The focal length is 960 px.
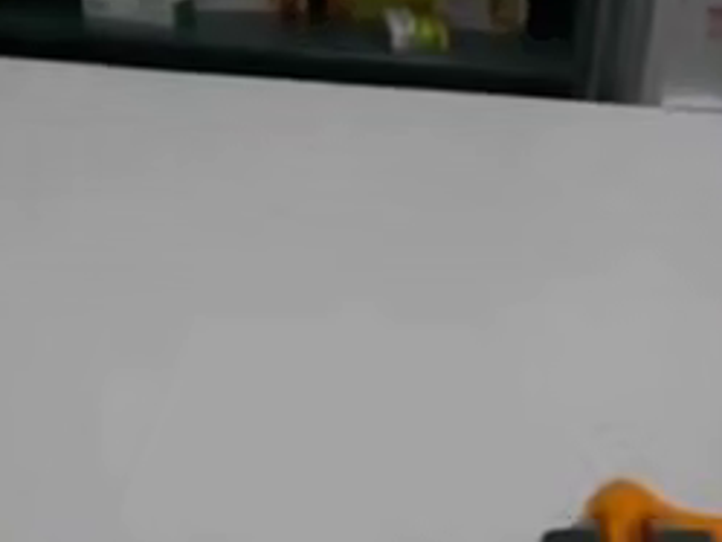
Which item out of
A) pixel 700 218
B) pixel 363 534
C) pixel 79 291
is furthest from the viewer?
pixel 700 218

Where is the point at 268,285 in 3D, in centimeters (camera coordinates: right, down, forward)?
(-2.7, 0.5, 31.6)

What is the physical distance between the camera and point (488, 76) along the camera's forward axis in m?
1.405

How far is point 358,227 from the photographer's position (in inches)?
13.59

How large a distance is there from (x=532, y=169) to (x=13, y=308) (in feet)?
0.629

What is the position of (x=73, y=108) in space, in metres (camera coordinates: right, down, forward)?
(-0.111, -0.064, 0.420)

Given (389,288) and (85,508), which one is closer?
(85,508)

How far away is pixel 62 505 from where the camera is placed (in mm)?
240

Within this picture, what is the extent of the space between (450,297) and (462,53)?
1.187 metres

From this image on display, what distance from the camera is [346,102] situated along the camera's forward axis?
430 mm

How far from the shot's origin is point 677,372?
0.277 meters

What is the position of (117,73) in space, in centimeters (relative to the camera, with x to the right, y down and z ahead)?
(-10.1, -8.4, 44.8)

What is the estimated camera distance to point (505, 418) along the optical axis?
26.1 centimetres

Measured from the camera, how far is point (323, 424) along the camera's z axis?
26.2 cm

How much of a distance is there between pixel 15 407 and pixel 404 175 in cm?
16.8

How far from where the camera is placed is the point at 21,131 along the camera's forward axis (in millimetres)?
402

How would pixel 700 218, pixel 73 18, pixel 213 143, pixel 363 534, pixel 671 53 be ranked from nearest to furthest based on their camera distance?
pixel 363 534, pixel 700 218, pixel 213 143, pixel 671 53, pixel 73 18

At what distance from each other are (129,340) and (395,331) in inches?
2.98

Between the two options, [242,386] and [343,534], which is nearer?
[343,534]

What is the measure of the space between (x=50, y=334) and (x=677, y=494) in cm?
18.1

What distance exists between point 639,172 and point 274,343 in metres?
0.178

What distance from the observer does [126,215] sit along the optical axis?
351 millimetres

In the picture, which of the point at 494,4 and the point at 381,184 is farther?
the point at 494,4
